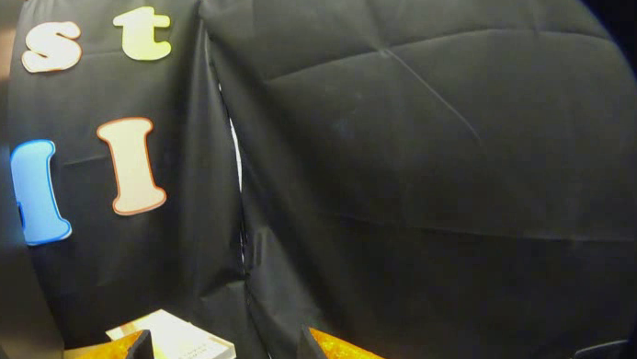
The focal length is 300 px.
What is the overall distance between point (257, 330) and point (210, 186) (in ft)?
1.831

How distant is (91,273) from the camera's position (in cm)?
58.1

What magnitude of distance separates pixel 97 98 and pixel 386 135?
75.6 centimetres

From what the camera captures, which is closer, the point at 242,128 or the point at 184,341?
the point at 184,341

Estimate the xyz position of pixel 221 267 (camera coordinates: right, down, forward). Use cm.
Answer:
(-29.1, 31.0, 84.0)

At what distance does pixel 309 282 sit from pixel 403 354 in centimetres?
35.3

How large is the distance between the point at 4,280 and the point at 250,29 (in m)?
0.859

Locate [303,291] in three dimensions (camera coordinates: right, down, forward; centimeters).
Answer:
(-2.8, 36.1, 79.8)

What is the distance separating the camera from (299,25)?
626mm

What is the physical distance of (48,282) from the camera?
0.478m

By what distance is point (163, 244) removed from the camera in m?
0.757

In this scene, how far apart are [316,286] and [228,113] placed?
0.635 metres

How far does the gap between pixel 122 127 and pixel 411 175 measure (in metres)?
0.746

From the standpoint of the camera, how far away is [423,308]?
0.544m

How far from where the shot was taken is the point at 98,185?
24.61 inches

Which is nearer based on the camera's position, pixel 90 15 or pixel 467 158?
pixel 467 158

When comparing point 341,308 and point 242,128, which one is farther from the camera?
point 242,128

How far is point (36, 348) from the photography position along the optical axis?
0.713ft

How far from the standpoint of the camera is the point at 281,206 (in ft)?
2.566

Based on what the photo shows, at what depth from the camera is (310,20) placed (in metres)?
0.607

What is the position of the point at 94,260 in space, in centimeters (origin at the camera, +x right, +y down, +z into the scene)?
(-59.2, 24.4, 59.3)
